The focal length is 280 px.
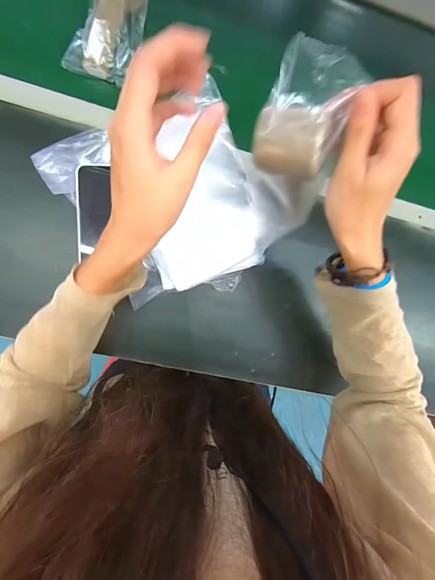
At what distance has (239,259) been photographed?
425 millimetres

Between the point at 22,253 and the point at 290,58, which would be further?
the point at 22,253

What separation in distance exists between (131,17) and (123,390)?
0.456m

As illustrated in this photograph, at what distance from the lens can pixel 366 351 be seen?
1.059 ft

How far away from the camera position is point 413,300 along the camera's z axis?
0.471m

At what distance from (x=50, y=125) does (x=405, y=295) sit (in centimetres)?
59.8

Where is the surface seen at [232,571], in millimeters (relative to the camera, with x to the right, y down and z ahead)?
(9, 180, 182)

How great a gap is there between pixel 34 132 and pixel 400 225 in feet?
1.828

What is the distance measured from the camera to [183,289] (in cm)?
41.4

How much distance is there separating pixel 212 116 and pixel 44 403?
0.294 metres

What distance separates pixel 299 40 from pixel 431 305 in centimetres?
44.9

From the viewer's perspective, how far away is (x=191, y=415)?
0.293 meters

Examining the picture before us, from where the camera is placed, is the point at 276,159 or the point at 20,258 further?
the point at 20,258

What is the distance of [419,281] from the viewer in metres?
0.464

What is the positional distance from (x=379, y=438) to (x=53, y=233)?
19.31 inches

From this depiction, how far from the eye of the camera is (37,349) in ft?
0.909

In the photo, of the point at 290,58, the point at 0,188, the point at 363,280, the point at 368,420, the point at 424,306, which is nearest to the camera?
the point at 290,58

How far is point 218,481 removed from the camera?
24.3 cm

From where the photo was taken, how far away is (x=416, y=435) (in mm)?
299

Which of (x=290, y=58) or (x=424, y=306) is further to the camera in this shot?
(x=424, y=306)

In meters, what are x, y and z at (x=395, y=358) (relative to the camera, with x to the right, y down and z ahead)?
(0.195, 0.074, 0.312)

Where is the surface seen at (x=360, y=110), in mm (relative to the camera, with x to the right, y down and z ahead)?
(104, -130, 207)

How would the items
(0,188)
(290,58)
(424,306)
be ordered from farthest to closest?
(424,306) > (0,188) > (290,58)
